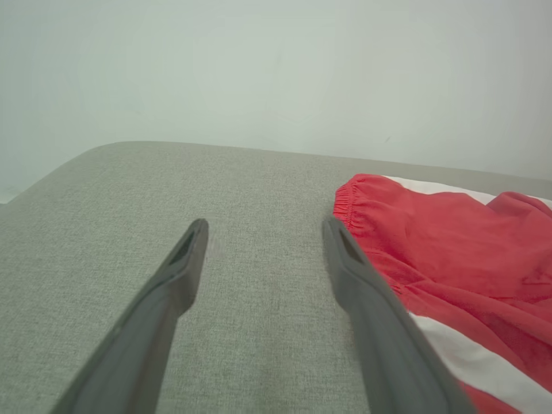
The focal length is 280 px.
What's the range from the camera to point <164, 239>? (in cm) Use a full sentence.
Point <164, 239> has a depth from the camera of 25.6 centimetres.
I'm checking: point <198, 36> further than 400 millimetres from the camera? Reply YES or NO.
YES.
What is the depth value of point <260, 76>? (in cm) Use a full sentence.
From where the picture was taken, point <260, 76> is about 58.8 centimetres away.
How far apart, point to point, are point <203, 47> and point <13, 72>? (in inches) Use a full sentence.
The distance separating point <203, 47> and point <13, 72> is roughly 16.7 inches.
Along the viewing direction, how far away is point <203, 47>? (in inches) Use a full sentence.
Point <203, 47> has a depth from the camera of 22.0 inches.
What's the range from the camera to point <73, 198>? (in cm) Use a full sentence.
From the viewpoint of this photo, point <73, 198> is 30.7 centimetres away.
